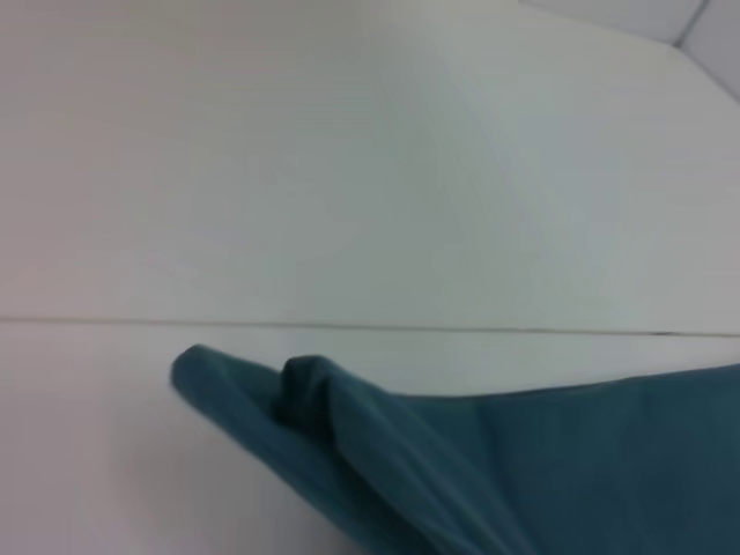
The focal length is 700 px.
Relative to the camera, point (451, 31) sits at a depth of 79 cm.
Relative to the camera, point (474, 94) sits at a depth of 69 cm.
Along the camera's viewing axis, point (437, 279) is 45 cm out.
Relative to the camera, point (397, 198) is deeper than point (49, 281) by 16 cm.
